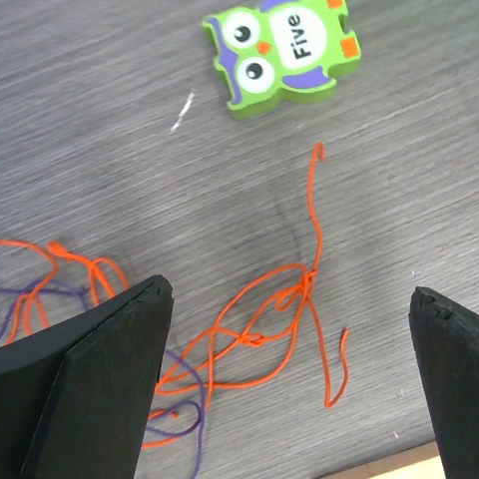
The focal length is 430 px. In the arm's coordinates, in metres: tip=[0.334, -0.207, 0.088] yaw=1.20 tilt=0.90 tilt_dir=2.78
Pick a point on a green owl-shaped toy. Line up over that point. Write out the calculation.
Green owl-shaped toy: at (287, 49)
Going straight down, the gripper lands at: (294, 279)
Error right in the image ~ -0.003 m
Error up in the image ~ 0.112 m
Image right, in the arm's axes = (cos(yaw), sin(yaw)) = (cos(1.20), sin(1.20)) = (0.362, 0.932)
Image up, in the arm's axes = (-sin(yaw), cos(yaw)) = (-0.932, 0.362)
Move = error right * image right + error up * image up = -0.003 * (0.362, 0.932) + 0.112 * (-0.932, 0.362) = (-0.105, 0.038) m
Target = tip + move = (0.334, -0.207) + (-0.105, 0.038) = (0.229, -0.169) m
Length of the move = sqrt((-0.105)**2 + 0.038**2) = 0.112 m
Lined up already (within 0.02 m)? 0.112 >= 0.02, so no
